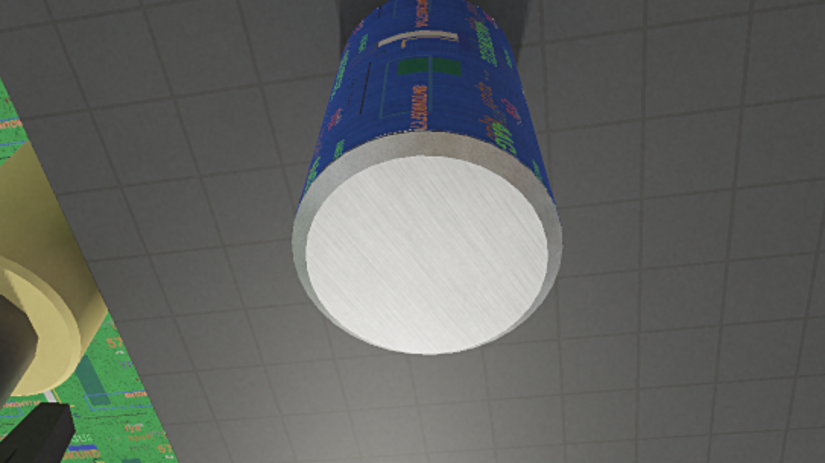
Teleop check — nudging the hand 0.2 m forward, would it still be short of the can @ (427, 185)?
no

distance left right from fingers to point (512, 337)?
Looks like 4.7 cm to the right.

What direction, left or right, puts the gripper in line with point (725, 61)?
I'm going with right.

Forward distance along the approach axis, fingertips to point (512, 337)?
21.2 cm.

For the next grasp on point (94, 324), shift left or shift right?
Hmm, left.

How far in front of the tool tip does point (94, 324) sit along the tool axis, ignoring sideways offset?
It's 21.8 cm.

